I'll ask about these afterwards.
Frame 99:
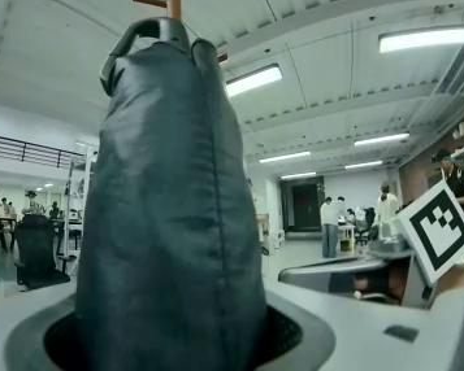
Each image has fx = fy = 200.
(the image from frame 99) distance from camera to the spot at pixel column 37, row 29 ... 88 cm.
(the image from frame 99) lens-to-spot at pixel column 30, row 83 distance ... 142 cm.
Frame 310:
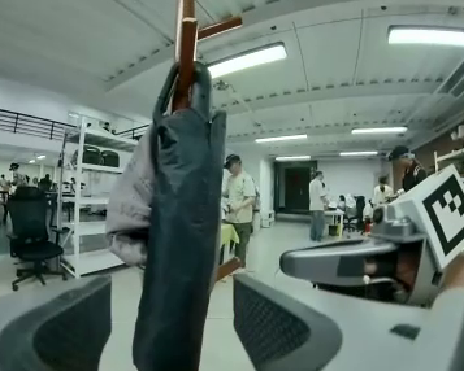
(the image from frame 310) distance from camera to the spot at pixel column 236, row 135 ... 507 cm.
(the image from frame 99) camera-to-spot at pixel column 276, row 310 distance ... 8 cm.
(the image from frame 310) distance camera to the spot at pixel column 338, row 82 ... 285 cm.
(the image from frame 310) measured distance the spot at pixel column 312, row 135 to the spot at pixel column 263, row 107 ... 219 cm.
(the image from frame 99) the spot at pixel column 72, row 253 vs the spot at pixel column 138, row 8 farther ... The spot at pixel column 72, row 253.
